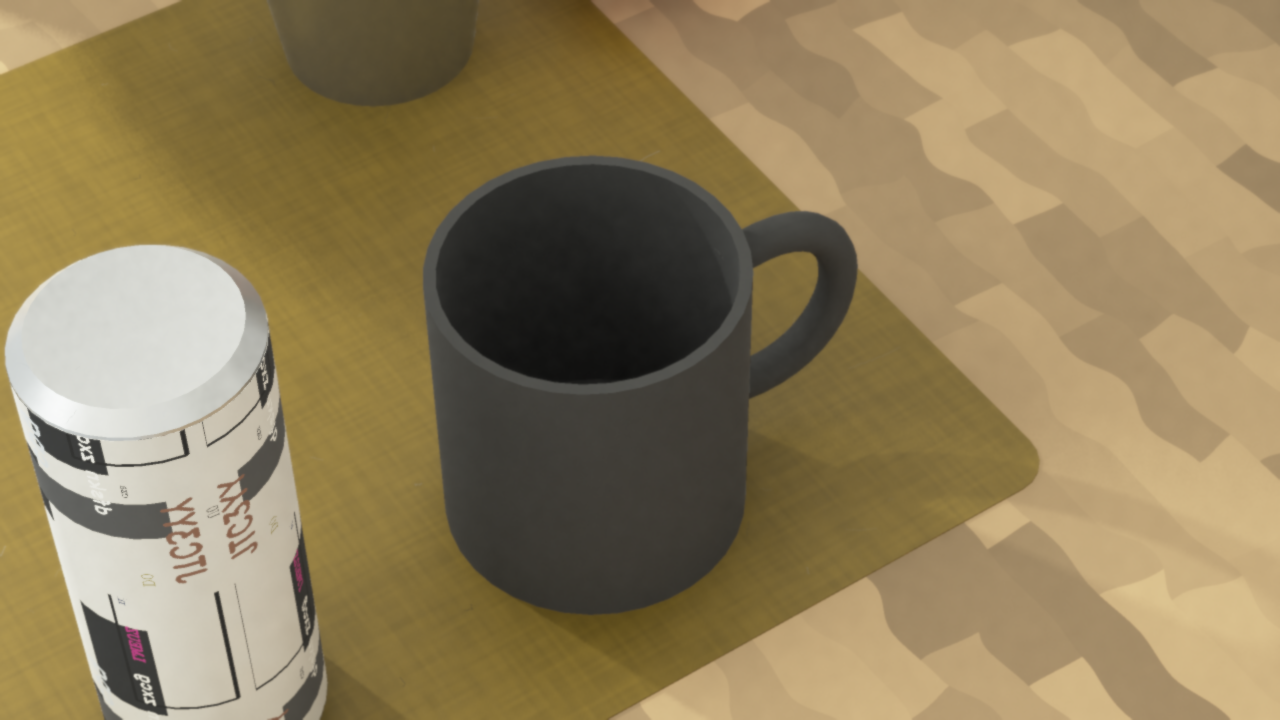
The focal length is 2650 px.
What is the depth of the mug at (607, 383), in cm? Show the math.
True size ≈ 11.2 cm
Endpoints: (541, 607), (670, 170)
Apparent size = √((670 - 541)² + (607 - 170)²) = 456 px
Distance = focal length · true size / apparent size = 2650 · 11.2 / 456 = 65.1 cm
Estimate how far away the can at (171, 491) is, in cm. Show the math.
True size ≈ 5.2 cm
Endpoints: (46, 512), (292, 471)
Apparent size = √((292 - 46)² + (512 - 471)²) = 249 px
Distance = focal length · true size / apparent size = 2650 · 5.2 / 249 = 55.3 cm
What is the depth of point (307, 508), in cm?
67.4
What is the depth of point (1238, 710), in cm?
63.2
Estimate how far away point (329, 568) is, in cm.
66.2
